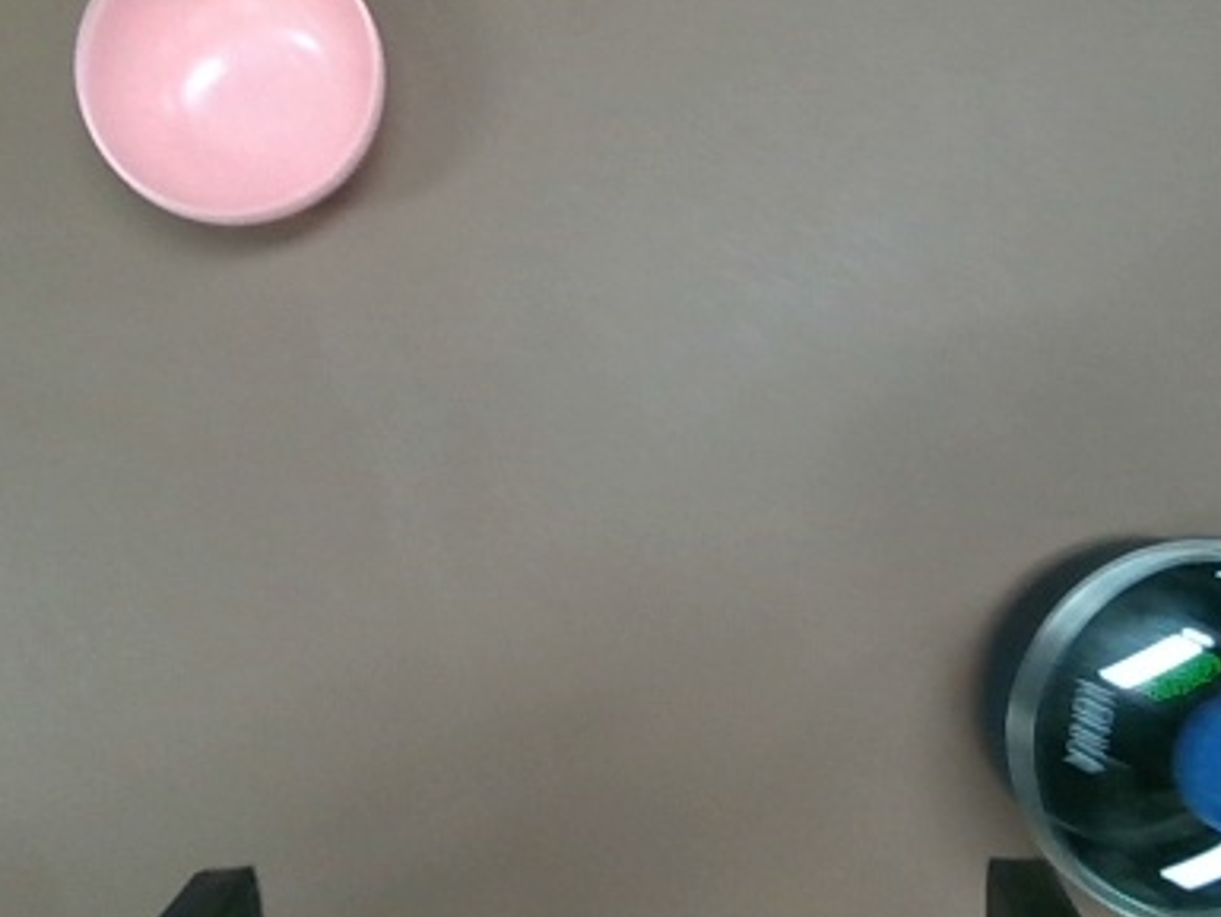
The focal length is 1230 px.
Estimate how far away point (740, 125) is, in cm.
61.6
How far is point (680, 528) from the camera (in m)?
0.615
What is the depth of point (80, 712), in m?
0.607
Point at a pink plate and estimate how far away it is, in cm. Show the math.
Position in the image: (226, 52)
Opposite edges: (77, 72), (382, 72)
Size in the image = 382 - 77 = 305 px
Real size ≈ 14.2 cm
Distance from the camera = focal length × real size / size in the image = 1230 × 14.2 / 305 = 57.3 cm
